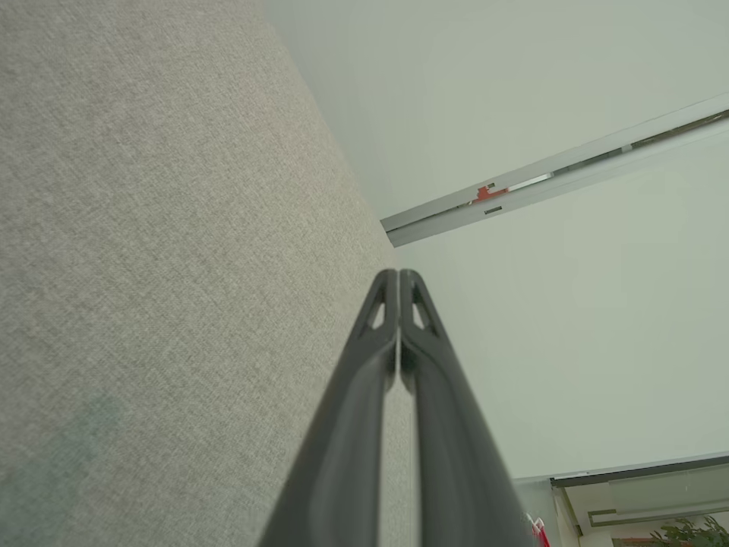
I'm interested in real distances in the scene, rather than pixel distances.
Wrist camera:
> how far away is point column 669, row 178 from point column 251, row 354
78.7 centimeters
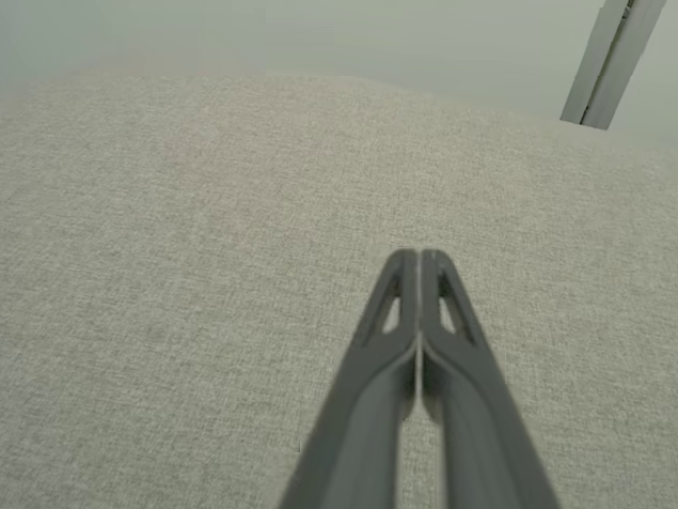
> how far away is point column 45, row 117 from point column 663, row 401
39.5 centimeters
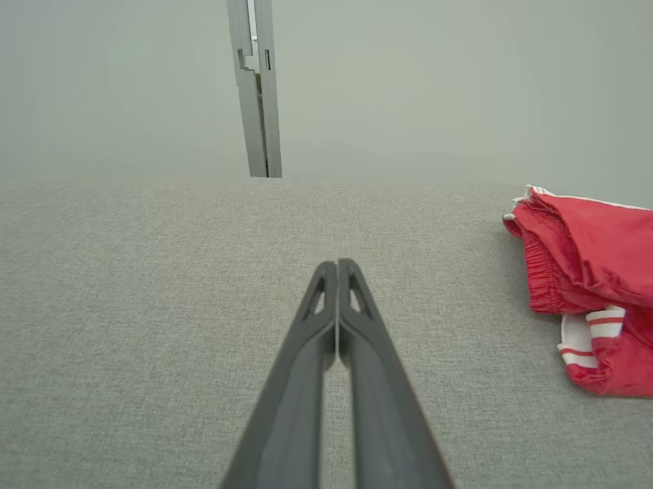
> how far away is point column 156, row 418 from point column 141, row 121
73.2 centimeters
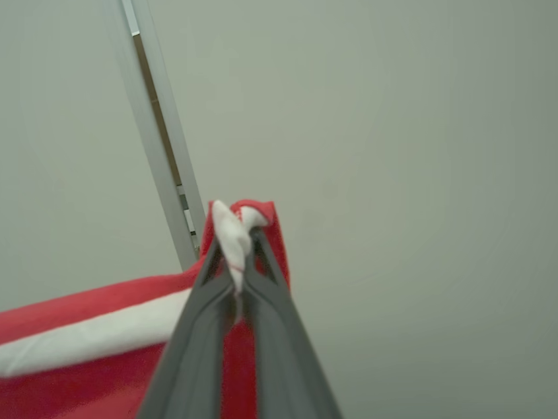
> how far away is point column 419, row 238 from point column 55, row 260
78.8 centimeters
